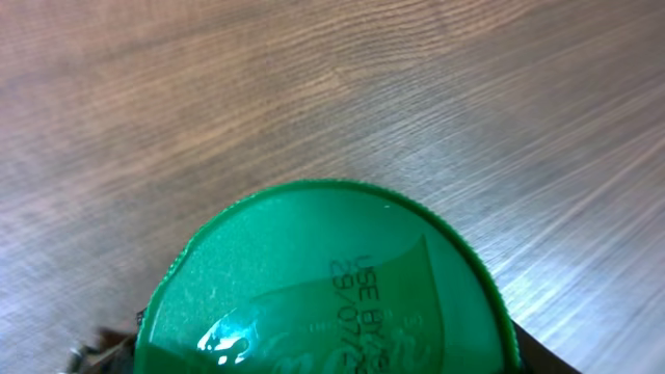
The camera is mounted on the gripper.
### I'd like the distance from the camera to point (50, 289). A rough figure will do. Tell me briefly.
Around 0.13 metres.

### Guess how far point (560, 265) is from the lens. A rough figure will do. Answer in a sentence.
The camera is 0.20 metres from point (560, 265).

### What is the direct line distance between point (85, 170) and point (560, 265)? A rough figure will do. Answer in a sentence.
They're about 0.25 metres apart.

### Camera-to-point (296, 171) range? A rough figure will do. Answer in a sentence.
The camera is 0.16 metres from point (296, 171).

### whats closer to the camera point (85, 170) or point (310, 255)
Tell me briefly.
Going with point (310, 255).

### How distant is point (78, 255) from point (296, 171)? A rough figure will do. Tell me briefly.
roughly 0.09 metres

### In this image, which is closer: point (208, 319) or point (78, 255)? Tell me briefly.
Point (208, 319), by the look of it.

